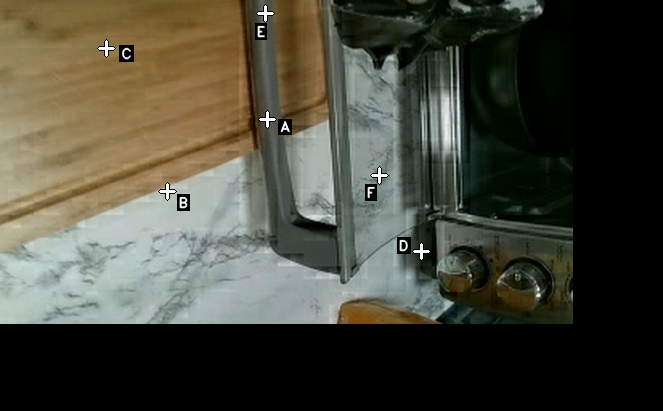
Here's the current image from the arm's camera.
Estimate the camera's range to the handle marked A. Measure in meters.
0.334
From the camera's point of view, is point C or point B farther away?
point B
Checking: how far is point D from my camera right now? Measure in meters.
0.489
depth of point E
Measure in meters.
0.327
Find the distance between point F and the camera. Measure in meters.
0.455
